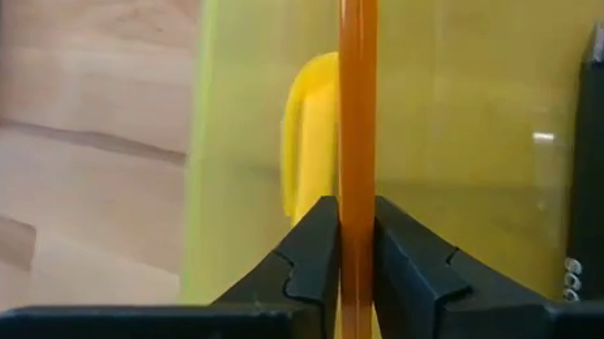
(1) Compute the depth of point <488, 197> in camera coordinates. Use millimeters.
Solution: 124 mm
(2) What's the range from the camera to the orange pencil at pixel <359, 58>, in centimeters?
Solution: 7.7 cm
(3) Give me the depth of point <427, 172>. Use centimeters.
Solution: 13.1 cm
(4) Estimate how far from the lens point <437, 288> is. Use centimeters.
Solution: 6.3 cm
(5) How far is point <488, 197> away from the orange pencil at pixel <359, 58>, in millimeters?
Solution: 71 mm
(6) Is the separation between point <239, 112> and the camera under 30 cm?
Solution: yes
